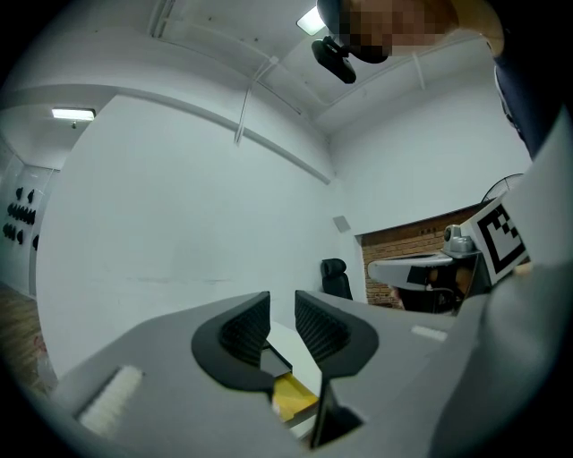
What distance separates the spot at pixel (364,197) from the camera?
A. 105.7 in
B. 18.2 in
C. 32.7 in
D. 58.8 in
D
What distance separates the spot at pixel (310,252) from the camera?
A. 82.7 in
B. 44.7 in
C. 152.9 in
B
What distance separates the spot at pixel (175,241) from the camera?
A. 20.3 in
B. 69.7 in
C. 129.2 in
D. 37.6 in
A
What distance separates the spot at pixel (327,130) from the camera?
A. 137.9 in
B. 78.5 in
B
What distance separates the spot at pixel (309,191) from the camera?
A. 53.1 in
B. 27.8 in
A
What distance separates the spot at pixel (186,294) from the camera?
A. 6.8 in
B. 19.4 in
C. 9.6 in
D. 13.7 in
B
